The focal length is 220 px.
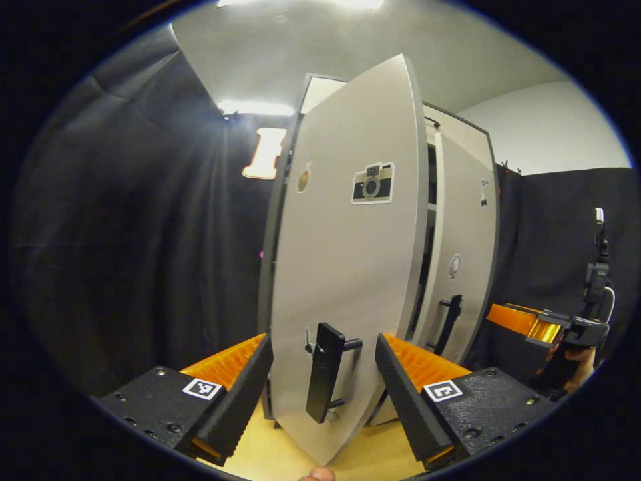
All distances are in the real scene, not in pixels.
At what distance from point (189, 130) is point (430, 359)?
973mm

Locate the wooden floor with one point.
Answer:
(274,457)

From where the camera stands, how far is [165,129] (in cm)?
50.2

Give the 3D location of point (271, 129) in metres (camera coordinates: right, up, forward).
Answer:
(-0.248, 0.626, 0.910)

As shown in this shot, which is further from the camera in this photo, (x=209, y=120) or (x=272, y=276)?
(x=209, y=120)

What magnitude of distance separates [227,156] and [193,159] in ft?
0.672

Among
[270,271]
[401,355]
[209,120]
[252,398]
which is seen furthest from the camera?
[209,120]

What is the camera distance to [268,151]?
912 millimetres

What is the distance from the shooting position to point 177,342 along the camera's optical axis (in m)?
0.645

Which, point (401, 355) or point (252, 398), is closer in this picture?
point (252, 398)

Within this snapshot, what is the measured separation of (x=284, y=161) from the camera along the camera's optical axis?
346 mm

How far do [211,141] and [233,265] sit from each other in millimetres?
664

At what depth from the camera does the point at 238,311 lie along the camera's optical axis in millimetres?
864

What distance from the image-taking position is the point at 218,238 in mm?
866

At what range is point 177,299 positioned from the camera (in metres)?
0.679

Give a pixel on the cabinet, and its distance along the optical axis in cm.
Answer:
(317, 87), 35.2 cm

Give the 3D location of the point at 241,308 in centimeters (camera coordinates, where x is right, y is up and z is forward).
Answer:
(-35.8, -34.7, 86.8)

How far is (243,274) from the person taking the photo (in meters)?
0.880

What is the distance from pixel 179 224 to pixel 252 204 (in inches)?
13.32
